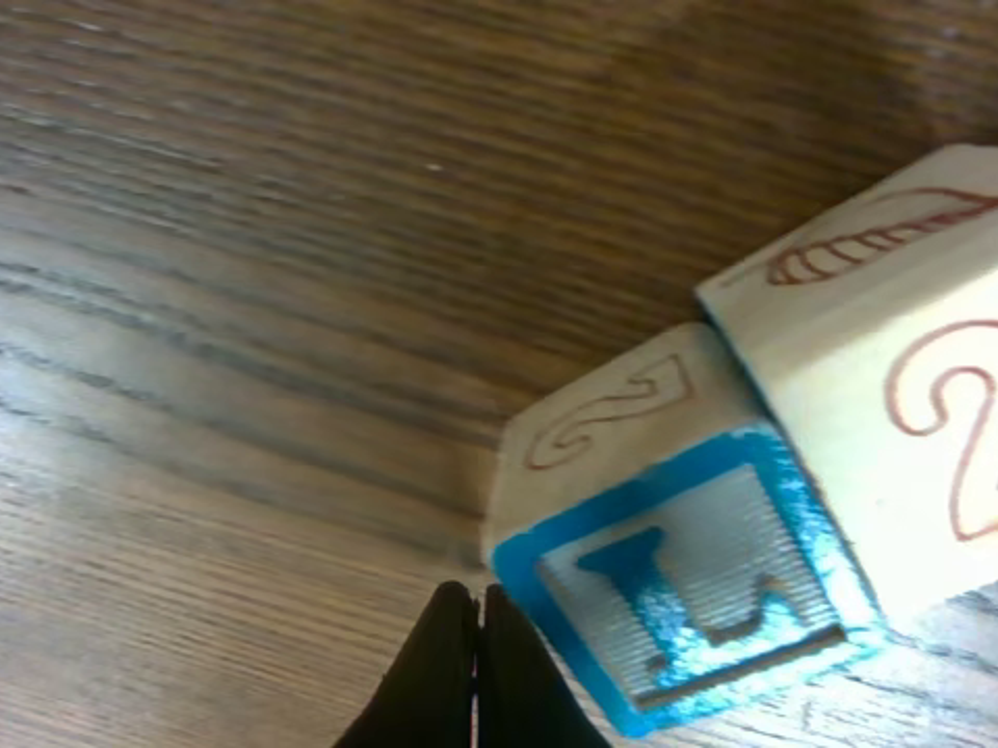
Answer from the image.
Q: will need to grip the blue-faced cube at x=670, y=557, how wide is it
Roughly is fine. Tell me briefly.
A: Looks like 3 cm.
Q: Please tell me the depth of the square-set tan block at x=928, y=318 as seen from the camera. Roughly is fine. Answer in a sentence.
A: The depth is 6 cm.
